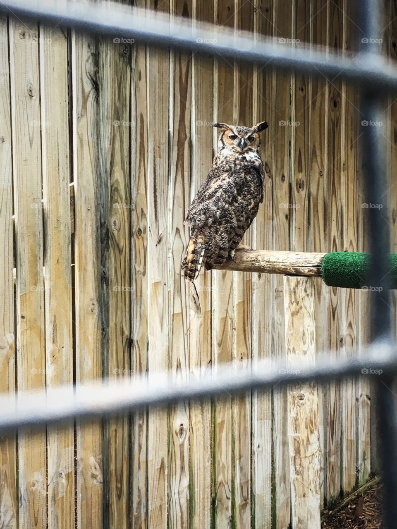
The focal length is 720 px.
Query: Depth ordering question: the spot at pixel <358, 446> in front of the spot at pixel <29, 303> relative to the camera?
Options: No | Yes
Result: No
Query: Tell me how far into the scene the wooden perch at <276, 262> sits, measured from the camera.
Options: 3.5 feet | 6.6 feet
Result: 6.6 feet
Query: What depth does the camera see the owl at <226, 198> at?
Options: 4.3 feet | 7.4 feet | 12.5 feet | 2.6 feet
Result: 7.4 feet
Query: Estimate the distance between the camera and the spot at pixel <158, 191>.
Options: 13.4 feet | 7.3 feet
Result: 7.3 feet
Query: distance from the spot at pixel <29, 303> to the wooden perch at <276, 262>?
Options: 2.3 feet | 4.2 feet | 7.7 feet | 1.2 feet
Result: 2.3 feet
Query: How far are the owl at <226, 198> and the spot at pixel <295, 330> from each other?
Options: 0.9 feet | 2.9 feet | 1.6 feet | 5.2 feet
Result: 1.6 feet
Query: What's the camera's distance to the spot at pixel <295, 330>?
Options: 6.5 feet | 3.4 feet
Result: 6.5 feet
